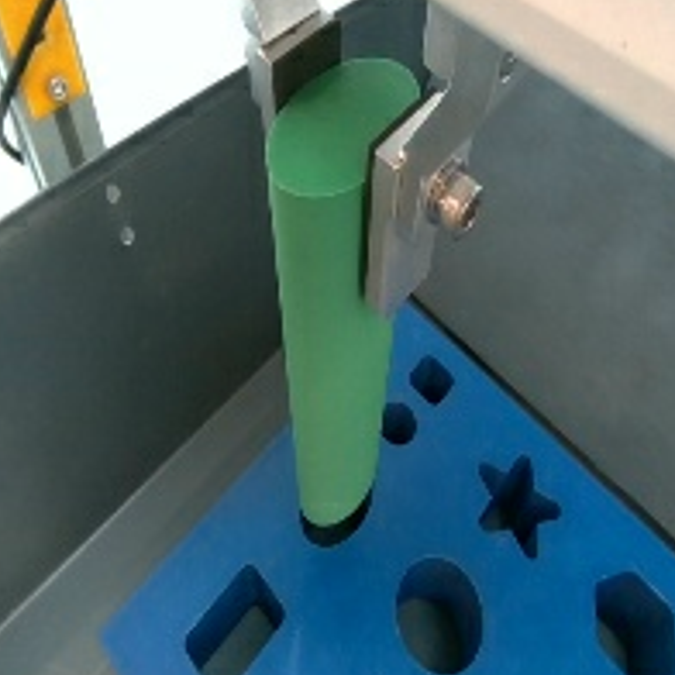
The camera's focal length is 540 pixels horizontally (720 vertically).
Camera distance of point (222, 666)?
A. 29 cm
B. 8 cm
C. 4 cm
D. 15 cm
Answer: A
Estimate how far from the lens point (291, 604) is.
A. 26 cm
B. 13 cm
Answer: A
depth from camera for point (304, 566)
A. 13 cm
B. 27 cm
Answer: B
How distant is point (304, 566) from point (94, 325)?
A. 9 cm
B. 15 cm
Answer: B
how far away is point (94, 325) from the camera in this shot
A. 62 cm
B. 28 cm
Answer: B
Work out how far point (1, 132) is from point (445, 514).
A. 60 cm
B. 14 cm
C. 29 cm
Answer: C
